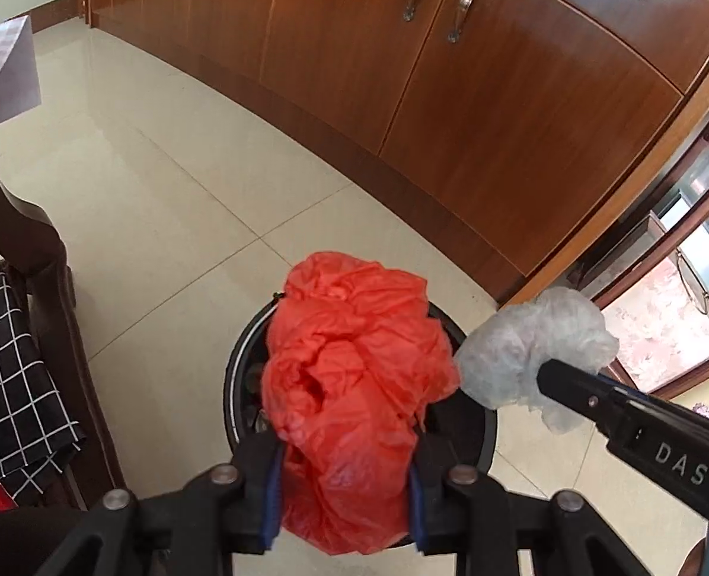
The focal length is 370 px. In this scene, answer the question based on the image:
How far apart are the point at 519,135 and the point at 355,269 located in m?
0.518

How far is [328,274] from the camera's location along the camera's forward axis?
0.424 feet

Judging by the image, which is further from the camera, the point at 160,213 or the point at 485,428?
the point at 160,213

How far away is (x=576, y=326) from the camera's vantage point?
156 millimetres

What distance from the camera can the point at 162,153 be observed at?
0.726 m

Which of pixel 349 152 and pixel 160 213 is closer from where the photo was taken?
pixel 160 213

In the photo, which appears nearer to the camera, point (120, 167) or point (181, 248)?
point (181, 248)

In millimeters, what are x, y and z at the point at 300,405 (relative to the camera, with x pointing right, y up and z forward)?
(-13, -29, 85)

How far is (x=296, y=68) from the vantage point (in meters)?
0.705

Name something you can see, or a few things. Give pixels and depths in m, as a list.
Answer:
- red bag [353,403]: 0.082 m

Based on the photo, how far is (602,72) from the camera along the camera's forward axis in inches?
13.97

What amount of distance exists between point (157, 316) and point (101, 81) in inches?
39.87

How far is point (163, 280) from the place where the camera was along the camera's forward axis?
557 mm

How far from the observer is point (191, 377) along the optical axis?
1.585 feet

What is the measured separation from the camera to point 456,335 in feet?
1.135

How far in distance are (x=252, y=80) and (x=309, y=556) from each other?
1.017 metres

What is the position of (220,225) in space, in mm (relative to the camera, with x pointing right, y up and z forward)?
(-255, 122, 652)

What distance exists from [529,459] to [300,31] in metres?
0.969
